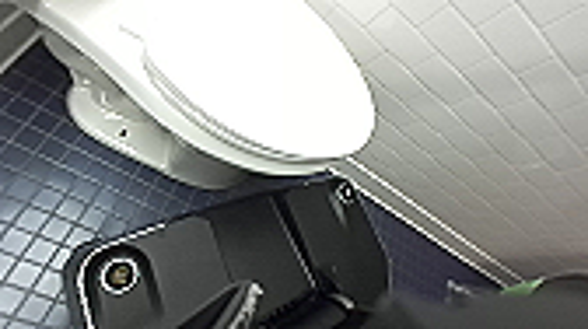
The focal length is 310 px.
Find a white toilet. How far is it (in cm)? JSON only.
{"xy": [218, 89], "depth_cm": 48.6}
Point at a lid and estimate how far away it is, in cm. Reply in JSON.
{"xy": [253, 61], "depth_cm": 53.9}
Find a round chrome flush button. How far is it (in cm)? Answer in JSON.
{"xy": [120, 274], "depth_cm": 48.6}
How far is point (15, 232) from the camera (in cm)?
66.2
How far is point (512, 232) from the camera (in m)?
1.213
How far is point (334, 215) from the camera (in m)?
0.773
